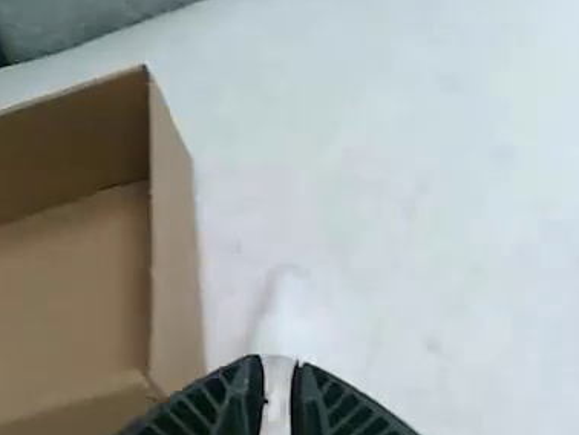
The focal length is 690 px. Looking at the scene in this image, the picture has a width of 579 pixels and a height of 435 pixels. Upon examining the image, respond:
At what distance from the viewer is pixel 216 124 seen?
333 mm

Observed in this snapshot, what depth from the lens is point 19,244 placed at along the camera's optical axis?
31.2 cm

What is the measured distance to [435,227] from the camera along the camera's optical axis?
0.255 m

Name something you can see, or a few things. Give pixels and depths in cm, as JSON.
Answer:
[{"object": "box", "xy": [19, 253], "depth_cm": 30.7}]

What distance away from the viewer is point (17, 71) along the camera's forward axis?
17.17 inches

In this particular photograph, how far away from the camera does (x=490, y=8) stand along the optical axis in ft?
1.121

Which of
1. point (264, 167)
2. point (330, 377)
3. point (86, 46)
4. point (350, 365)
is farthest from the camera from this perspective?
point (86, 46)

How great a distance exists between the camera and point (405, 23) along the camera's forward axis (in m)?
0.352

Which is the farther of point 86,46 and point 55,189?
point 86,46

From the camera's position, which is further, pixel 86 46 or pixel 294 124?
pixel 86 46

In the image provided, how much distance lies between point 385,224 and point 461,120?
64mm

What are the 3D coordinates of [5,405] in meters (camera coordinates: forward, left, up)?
(0.253, 0.105, -0.069)

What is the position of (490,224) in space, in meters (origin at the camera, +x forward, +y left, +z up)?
(0.249, -0.073, -0.003)

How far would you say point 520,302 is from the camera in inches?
8.82

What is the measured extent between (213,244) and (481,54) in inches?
5.95

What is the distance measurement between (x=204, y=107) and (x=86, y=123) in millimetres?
68

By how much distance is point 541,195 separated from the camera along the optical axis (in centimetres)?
25.3

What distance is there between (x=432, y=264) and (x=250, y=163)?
10.1cm
